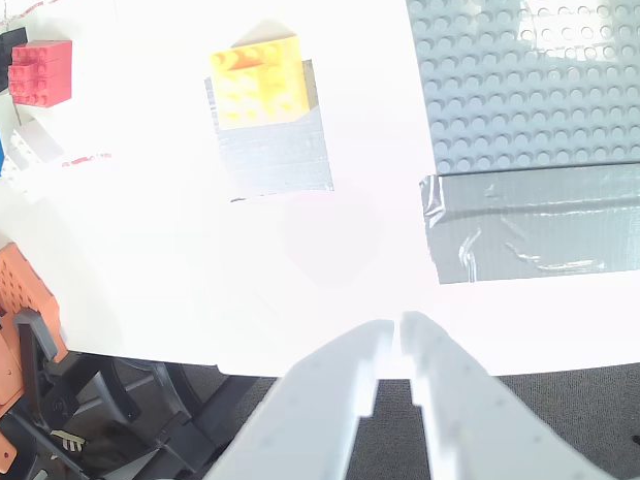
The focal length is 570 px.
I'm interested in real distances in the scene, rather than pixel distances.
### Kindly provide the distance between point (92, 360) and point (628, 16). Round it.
15 inches.

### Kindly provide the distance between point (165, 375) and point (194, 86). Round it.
12 inches.

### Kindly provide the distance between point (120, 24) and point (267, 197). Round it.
4 inches.

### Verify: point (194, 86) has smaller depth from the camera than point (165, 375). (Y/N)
Y.

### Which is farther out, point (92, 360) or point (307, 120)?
Point (92, 360).

